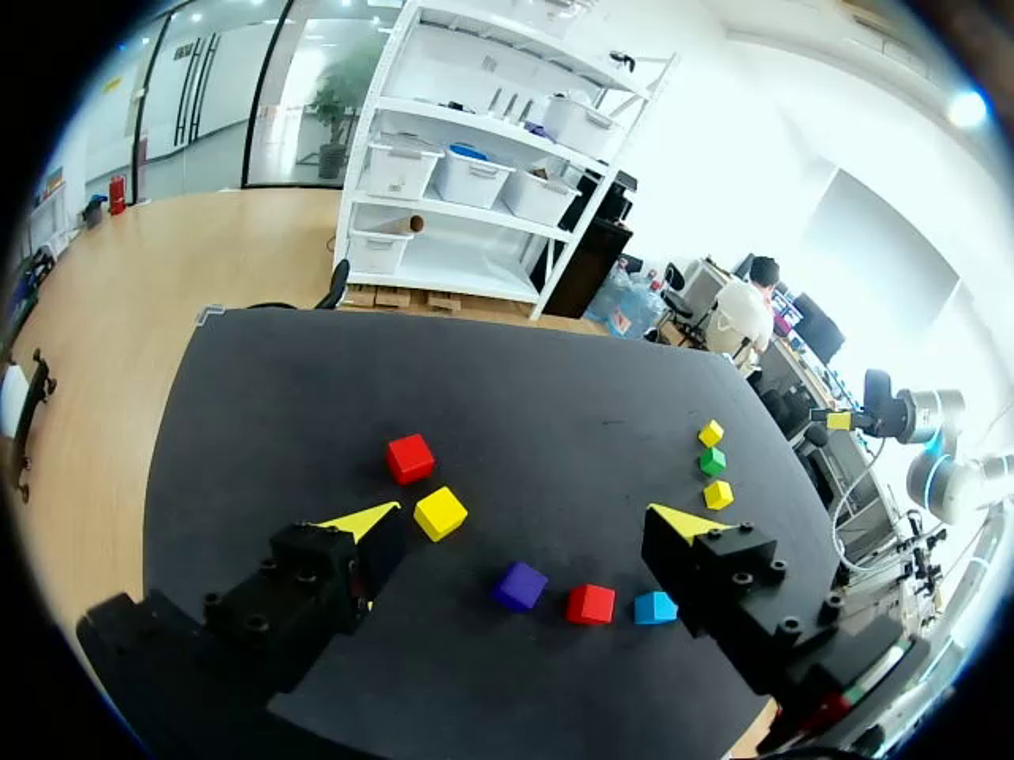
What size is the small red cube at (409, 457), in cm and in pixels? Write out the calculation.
Real span ~ 3.6 cm
Edges: (402, 439), (418, 479)
Span in the image = sqrt((418 - 402)**2 + (479 - 439)**2) = 43 px
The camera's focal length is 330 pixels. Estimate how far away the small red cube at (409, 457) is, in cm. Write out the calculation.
Depth = focal length * real span / span in the image = 330 * 3.6 / 43 = 27.6 cm
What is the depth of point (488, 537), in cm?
27.0
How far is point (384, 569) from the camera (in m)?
0.089
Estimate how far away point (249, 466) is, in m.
0.210
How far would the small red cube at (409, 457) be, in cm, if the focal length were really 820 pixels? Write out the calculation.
Depth = focal length * real span / span in the image = 820 * 3.6 / 43 = 68.7 cm
